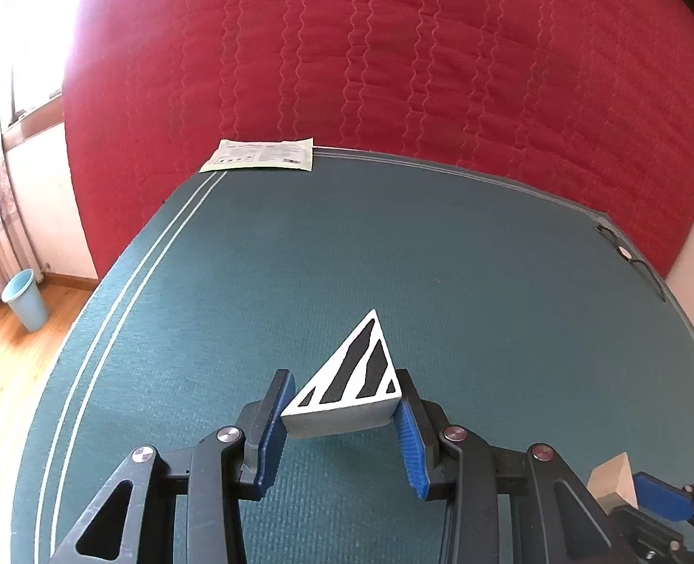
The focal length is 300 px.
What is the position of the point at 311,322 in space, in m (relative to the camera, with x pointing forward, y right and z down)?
(0.181, -0.022, 0.025)

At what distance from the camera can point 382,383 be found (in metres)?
0.10

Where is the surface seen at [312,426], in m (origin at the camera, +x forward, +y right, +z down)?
(0.098, -0.012, 0.051)

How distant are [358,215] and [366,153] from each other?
200 millimetres

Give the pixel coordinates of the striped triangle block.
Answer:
(351, 378)

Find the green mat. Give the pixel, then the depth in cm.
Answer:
[441, 258], 24.6 cm

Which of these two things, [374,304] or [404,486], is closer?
[404,486]

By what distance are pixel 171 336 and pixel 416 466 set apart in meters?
0.15

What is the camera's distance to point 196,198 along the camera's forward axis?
0.29 meters

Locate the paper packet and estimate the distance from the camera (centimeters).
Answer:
(261, 155), 37.1 centimeters

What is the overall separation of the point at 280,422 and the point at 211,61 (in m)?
0.53

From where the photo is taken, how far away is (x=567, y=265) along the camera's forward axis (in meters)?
0.28

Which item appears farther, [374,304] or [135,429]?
[374,304]

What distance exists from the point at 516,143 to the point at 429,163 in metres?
0.18

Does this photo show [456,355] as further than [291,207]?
No

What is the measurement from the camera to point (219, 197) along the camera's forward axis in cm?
29.0

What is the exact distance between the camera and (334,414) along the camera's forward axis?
95mm

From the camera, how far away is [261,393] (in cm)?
14.2

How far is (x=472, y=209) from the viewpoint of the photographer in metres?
0.33

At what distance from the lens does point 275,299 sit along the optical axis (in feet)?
0.63
